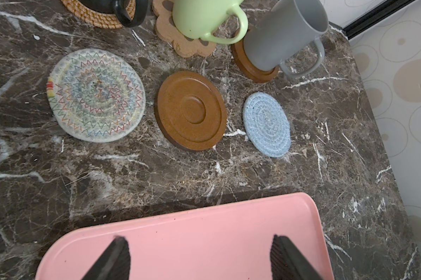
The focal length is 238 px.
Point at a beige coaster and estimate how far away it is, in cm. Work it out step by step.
Pixel: (96, 94)
Edges: (74, 51), (118, 139)
Span in the image = sqrt((118 - 74)^2 + (139 - 51)^2) = 98 px
Physical span: about 10.7 cm
Depth = focal length * physical span / span in the image = 238 * 10.7 / 98 = 26.0 cm
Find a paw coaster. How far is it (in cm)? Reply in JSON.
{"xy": [186, 47], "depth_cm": 36.1}
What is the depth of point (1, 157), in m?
0.216
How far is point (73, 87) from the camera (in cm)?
26.0
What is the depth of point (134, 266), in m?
0.240
